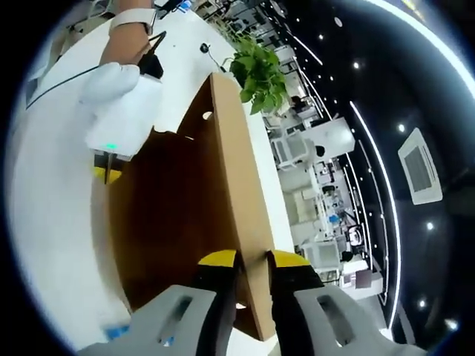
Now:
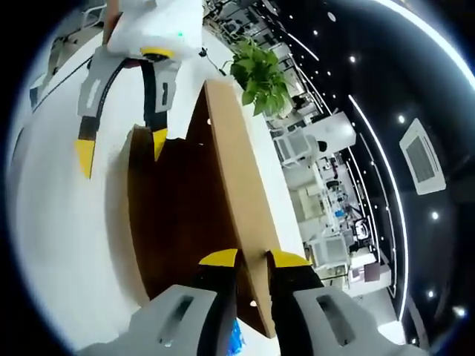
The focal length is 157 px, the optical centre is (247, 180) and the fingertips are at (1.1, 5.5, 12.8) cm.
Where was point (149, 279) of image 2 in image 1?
[134, 278]
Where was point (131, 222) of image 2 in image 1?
[117, 218]
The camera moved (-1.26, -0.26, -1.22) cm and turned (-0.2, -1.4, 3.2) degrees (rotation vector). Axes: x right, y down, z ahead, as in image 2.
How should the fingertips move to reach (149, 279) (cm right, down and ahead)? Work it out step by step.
In image 1: (134, 278)
Lens distortion: too large to triangulate
Estimated depth ~ 18.8 cm
Right of the camera ~ -16.8 cm
Down from the camera ~ 16.8 cm
From the fingertips = (right, down, depth) - fingertips = (-16.8, 16.8, 18.8) - (1.1, 5.5, 12.8) = (-17.9, 11.3, 6.0) cm
Between the fingers? no
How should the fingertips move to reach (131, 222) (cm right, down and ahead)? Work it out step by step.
In image 1: (117, 218)
Lens distortion: too large to triangulate
Estimated depth ~ 20.5 cm
Right of the camera ~ -19.7 cm
Down from the camera ~ 7.1 cm
From the fingertips = (right, down, depth) - fingertips = (-19.7, 7.1, 20.5) - (1.1, 5.5, 12.8) = (-20.8, 1.6, 7.7) cm
Between the fingers? no
